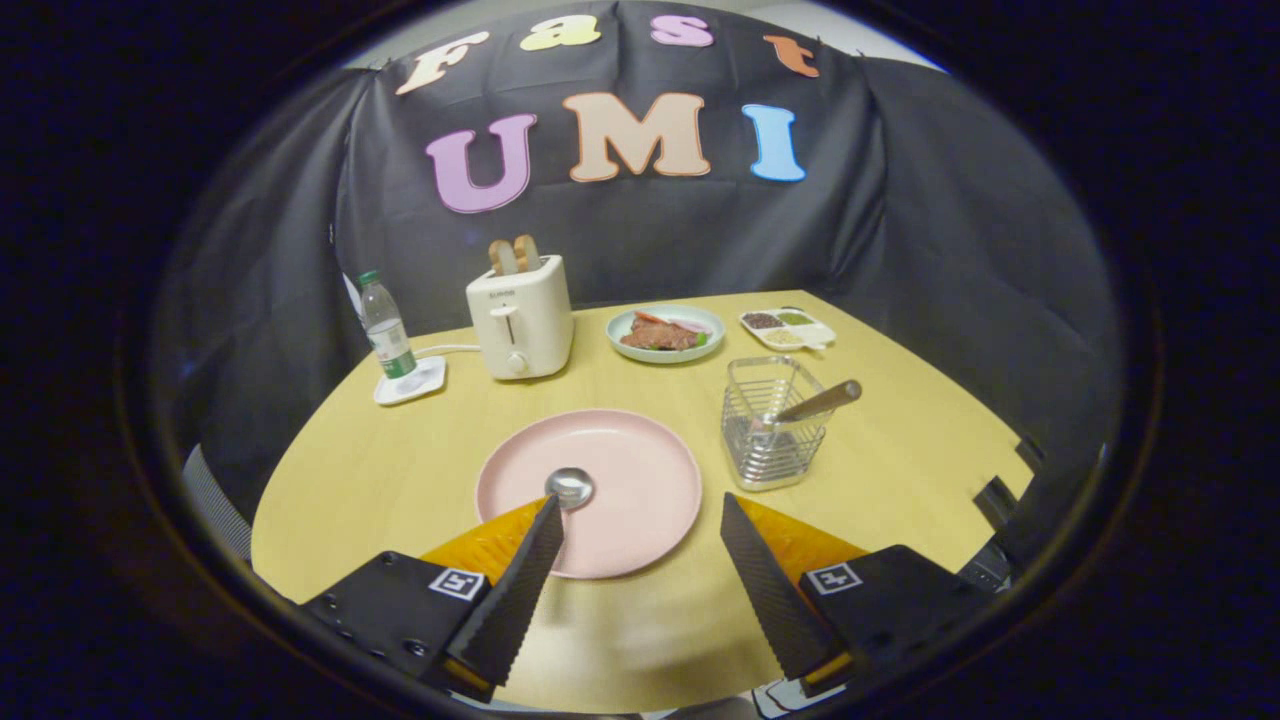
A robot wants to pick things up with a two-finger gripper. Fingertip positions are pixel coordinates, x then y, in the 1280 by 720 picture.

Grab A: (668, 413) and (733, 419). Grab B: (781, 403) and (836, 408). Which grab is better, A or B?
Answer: B

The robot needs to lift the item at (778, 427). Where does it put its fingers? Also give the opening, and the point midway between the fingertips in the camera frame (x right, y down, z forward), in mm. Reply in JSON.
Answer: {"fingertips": [[825, 380], [829, 449]], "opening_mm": 70, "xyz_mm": [101, 23, 161]}

